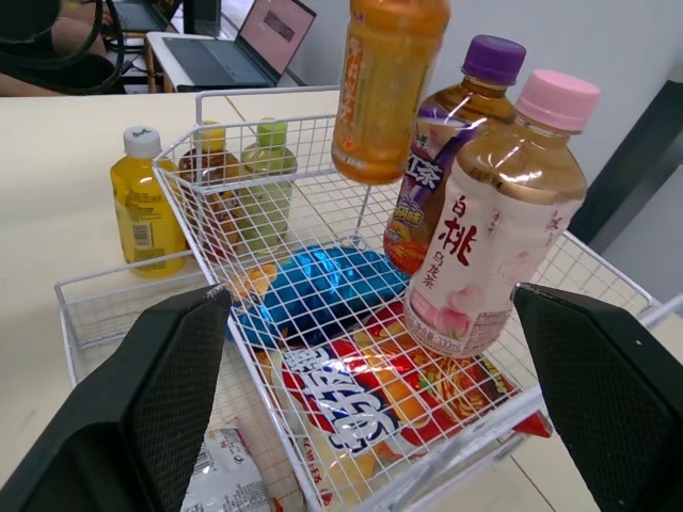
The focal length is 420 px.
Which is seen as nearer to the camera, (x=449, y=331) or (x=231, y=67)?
(x=449, y=331)

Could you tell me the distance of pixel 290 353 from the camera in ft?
1.023

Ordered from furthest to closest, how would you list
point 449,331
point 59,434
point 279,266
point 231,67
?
point 231,67 > point 279,266 > point 449,331 > point 59,434

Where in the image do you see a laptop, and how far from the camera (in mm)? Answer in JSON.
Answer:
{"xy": [251, 48], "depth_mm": 1167}

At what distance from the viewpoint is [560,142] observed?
190mm

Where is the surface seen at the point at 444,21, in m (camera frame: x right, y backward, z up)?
(0.064, -0.259, 0.148)

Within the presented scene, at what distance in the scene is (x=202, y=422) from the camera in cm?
8.3

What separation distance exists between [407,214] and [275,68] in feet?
3.081

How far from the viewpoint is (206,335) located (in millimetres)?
86

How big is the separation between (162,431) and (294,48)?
1.138m

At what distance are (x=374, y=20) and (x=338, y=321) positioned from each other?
215 mm

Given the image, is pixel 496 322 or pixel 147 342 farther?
pixel 496 322

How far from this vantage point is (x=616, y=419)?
67 mm

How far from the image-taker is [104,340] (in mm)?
372

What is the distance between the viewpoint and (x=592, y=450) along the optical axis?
0.073 meters

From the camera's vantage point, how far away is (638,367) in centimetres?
6.3

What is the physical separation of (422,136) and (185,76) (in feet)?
3.085

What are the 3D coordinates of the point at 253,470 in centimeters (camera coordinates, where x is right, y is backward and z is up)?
(-6.1, -28.2, -14.4)
